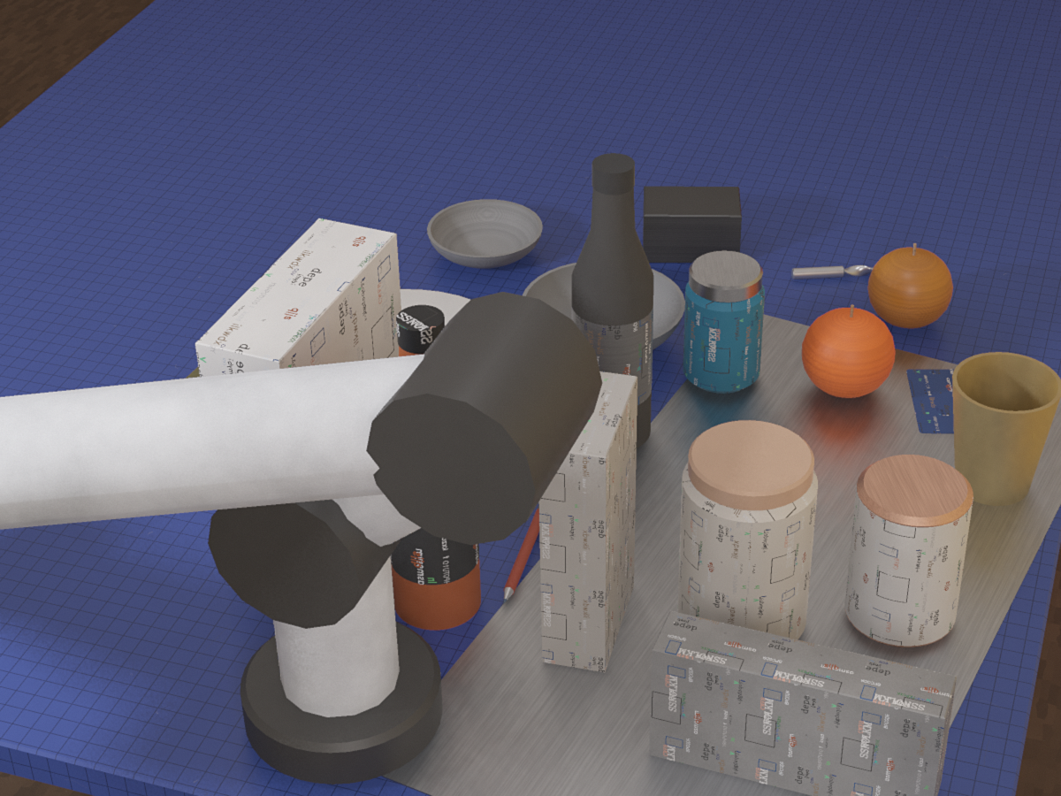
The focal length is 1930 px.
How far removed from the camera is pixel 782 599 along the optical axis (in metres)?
1.24

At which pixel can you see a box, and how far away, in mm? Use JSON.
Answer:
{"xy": [591, 534], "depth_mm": 1195}

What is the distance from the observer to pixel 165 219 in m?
1.76

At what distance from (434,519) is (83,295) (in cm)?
72.3

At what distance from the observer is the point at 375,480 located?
1032mm

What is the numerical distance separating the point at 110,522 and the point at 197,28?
0.86 meters

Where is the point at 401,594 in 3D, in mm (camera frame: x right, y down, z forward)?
(-86, 132, 1293)

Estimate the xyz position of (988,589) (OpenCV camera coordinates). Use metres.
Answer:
(0.314, 0.131, 1.320)

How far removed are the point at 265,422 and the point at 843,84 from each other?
1.09 metres

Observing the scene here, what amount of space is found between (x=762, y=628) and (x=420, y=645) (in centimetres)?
22.1

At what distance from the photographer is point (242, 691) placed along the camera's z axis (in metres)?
1.21

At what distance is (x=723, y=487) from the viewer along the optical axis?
3.910ft

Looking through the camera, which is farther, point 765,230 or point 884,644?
point 765,230

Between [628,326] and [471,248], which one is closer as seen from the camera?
[628,326]

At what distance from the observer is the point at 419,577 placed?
127.3cm

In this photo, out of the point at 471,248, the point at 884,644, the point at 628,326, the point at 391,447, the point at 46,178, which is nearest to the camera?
the point at 391,447

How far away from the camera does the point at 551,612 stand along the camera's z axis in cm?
124.1

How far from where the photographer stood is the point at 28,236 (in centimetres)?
174.0
